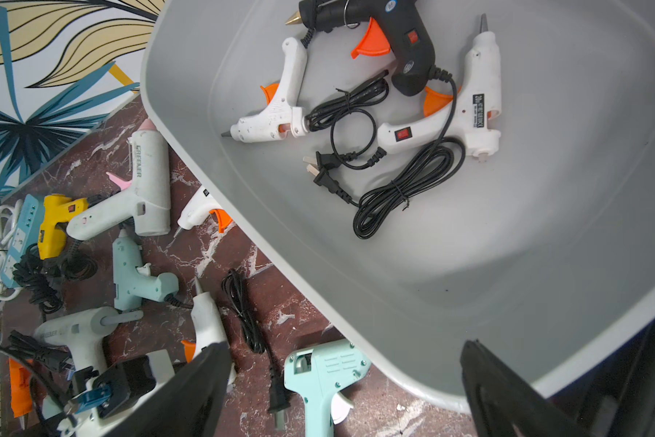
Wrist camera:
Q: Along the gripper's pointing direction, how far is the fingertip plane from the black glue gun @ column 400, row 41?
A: Around 0.213 m.
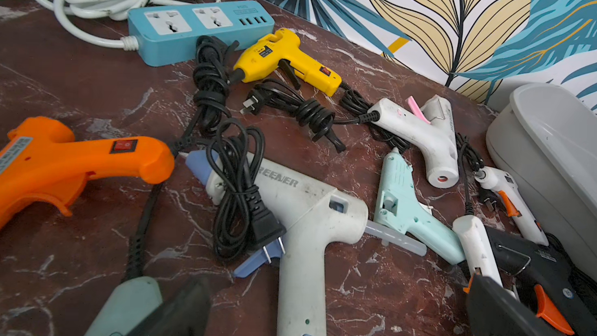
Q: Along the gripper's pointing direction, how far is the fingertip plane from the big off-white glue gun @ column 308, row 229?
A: Around 0.107 m.
